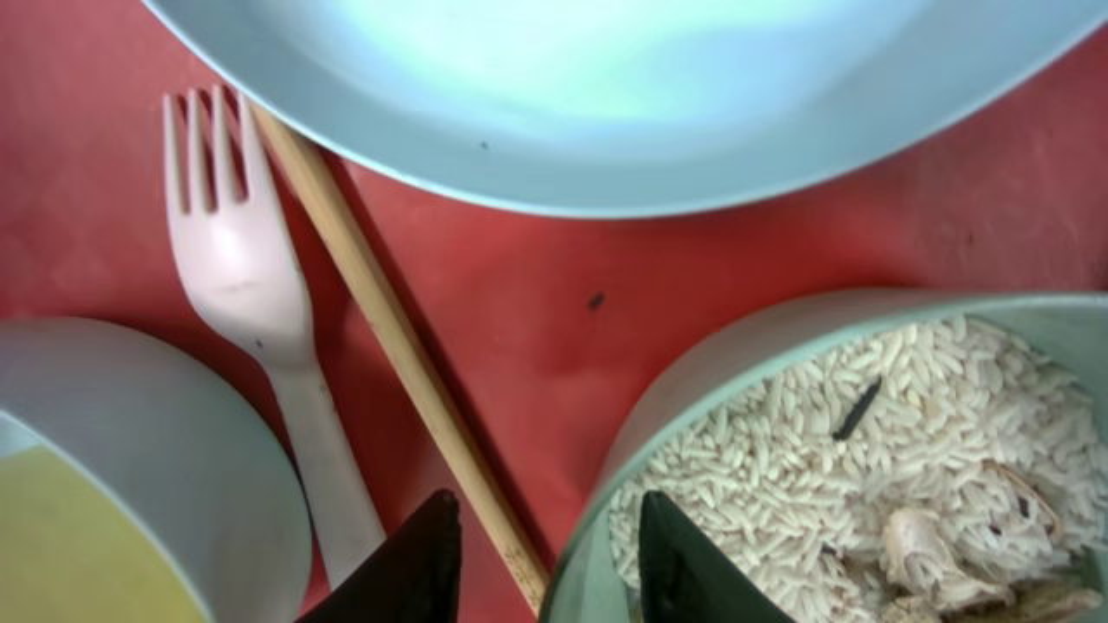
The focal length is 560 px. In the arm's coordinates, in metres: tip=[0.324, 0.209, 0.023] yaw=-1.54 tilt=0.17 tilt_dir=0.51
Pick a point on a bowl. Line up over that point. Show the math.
Bowl: pixel (1060, 321)
Spot straight below the gripper: (559, 429)
Gap right in the picture ≈ 0.083 m
Gap up in the picture ≈ 0.033 m
Picture right, in the arm's axes = (cos(yaw), sin(yaw)) = (cos(-1.54), sin(-1.54)) = (0.031, -1.000)
Picture up, in the arm's axes = (-sin(yaw), cos(yaw)) = (1.000, 0.031)
Move = gap right × picture right + gap up × picture up = 0.083 × (0.031, -1.000) + 0.033 × (1.000, 0.031) = (0.036, -0.082) m
Goal = tip + move = (0.324, 0.209) + (0.036, -0.082) = (0.360, 0.127) m
Length of the move = √(0.036² + (-0.082)²) = 0.090 m
Lined up before moving (within 0.02 m)? 0.090 ≥ 0.02, so no
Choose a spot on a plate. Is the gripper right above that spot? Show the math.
Plate: pixel (620, 109)
Spot straight below the gripper: (559, 429)
Gap right in the picture ≈ 0.011 m
Gap up in the picture ≈ 0.067 m
Picture right, in the arm's axes = (cos(yaw), sin(yaw)) = (cos(-1.54), sin(-1.54)) = (0.031, -1.000)
Picture up, in the arm's axes = (-sin(yaw), cos(yaw)) = (1.000, 0.031)
Move = gap right × picture right + gap up × picture up = 0.011 × (0.031, -1.000) + 0.067 × (1.000, 0.031) = (0.067, -0.009) m
Goal = tip + move = (0.324, 0.209) + (0.067, -0.009) = (0.391, 0.200) m
Length of the move = √(0.067² + (-0.009)²) = 0.068 m
Lined up (within 0.02 m)? 0.068 ≥ 0.02, so no
